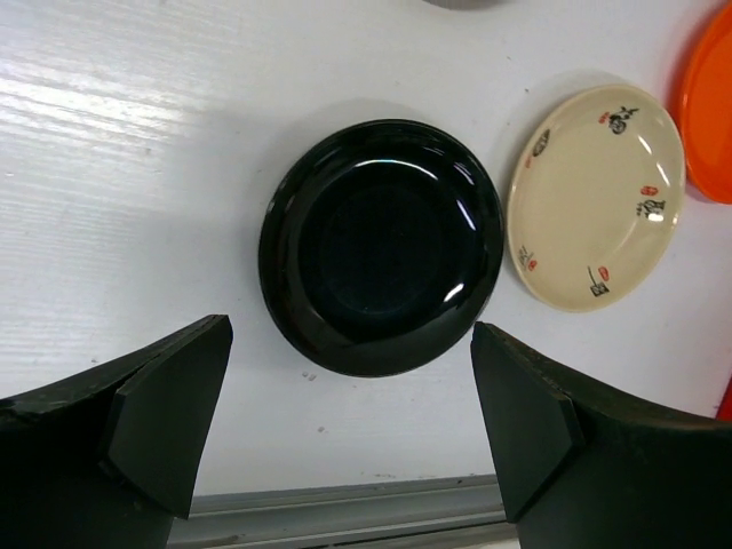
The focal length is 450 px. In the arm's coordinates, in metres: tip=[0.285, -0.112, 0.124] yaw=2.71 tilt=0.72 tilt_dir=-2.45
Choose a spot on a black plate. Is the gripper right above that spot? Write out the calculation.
Black plate: at (382, 240)
Spot straight below the gripper: (286, 264)
Error right in the image ≈ 0.058 m
Error up in the image ≈ 0.009 m
Image right, in the arm's axes = (cos(yaw), sin(yaw)) = (cos(2.71), sin(2.71)) = (-0.908, 0.418)
Image up, in the arm's axes = (-sin(yaw), cos(yaw)) = (-0.418, -0.908)
Move = error right × image right + error up × image up = 0.058 × (-0.908, 0.418) + 0.009 × (-0.418, -0.908) = (-0.056, 0.016) m
Target = tip + move = (0.285, -0.112) + (-0.056, 0.016) = (0.229, -0.096) m
Distance to move = √((-0.056)² + 0.016²) = 0.058 m
Lined up (within 0.02 m)? 0.058 ≥ 0.02, so no
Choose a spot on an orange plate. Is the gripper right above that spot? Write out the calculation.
Orange plate: at (705, 97)
Spot straight below the gripper: (286, 264)
Error right in the image ≈ 0.311 m
Error up in the image ≈ 0.104 m
Image right, in the arm's axes = (cos(yaw), sin(yaw)) = (cos(2.71), sin(2.71)) = (-0.908, 0.418)
Image up, in the arm's axes = (-sin(yaw), cos(yaw)) = (-0.418, -0.908)
Move = error right × image right + error up × image up = 0.311 × (-0.908, 0.418) + 0.104 × (-0.418, -0.908) = (-0.326, 0.036) m
Target = tip + move = (0.285, -0.112) + (-0.326, 0.036) = (-0.041, -0.076) m
Distance to move = √((-0.326)² + 0.036²) = 0.328 m
Lined up (within 0.02 m)? 0.328 ≥ 0.02, so no
